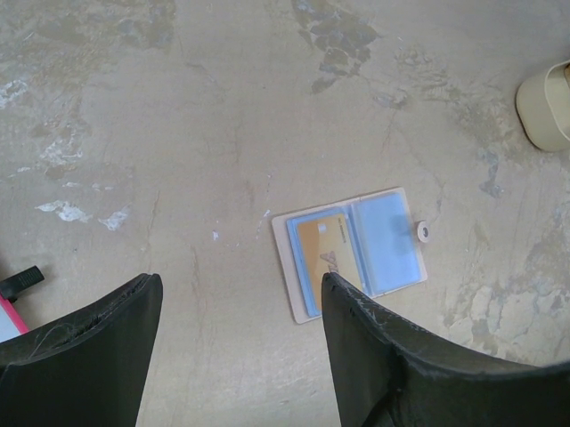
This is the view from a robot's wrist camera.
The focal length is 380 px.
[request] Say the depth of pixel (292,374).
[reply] About 35.8 centimetres from the camera.
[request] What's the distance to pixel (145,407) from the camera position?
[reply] I'd say 30.9 centimetres.
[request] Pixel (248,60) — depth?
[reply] Roughly 37.9 centimetres from the viewpoint.
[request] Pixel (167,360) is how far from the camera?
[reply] Its depth is about 31.9 centimetres.
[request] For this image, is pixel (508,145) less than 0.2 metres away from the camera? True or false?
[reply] False.
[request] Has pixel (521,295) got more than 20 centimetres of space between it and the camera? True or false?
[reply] True.
